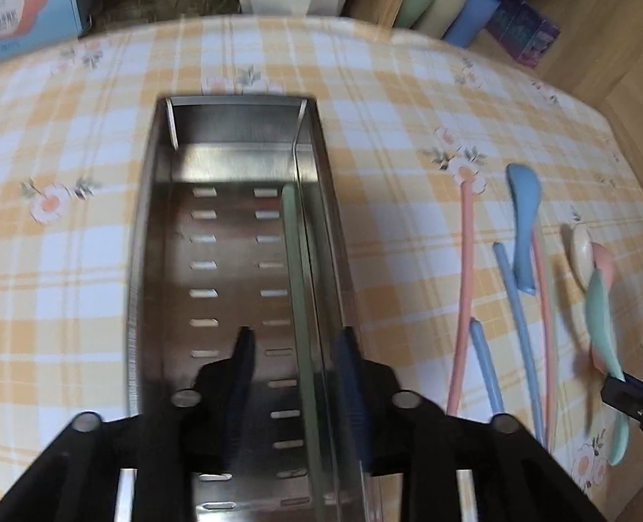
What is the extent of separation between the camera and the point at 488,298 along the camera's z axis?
0.214 m

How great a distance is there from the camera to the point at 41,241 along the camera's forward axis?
6.09 inches

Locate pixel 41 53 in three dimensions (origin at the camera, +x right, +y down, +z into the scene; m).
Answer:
(-0.295, -0.223, 0.215)

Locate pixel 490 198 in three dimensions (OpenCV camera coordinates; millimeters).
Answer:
(142, -51, 255)

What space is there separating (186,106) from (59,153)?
10.8 centimetres

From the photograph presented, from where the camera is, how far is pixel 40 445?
0.366 ft

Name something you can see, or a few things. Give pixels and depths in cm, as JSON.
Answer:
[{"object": "long steel tray", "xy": [143, 268], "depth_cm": 13.0}, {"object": "green chopstick", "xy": [299, 300], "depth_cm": 18.1}]

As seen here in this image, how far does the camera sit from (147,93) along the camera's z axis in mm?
218

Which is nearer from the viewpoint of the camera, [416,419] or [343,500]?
[416,419]

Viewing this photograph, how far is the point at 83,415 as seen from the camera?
60 mm

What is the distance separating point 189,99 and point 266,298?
4.96 inches

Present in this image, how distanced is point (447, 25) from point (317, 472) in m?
0.529

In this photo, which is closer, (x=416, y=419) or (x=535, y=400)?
(x=416, y=419)

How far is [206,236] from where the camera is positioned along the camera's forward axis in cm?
18.4

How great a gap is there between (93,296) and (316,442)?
0.465 ft

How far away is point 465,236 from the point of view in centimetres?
23.0

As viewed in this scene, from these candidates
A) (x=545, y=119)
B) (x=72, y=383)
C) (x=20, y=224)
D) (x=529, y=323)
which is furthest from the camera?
(x=545, y=119)

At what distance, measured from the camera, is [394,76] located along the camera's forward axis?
0.294 metres
